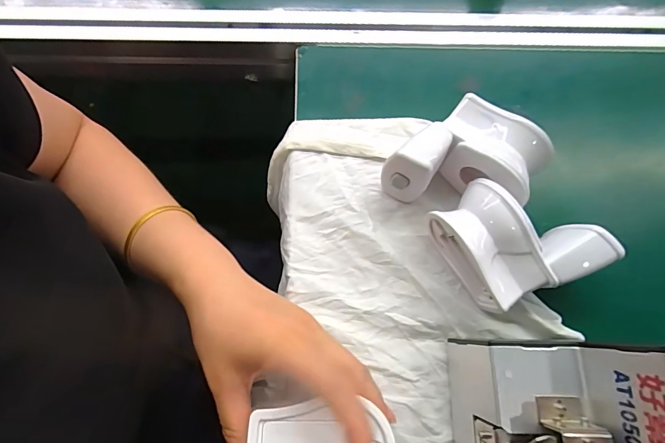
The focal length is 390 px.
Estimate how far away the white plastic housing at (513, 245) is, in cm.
31.0
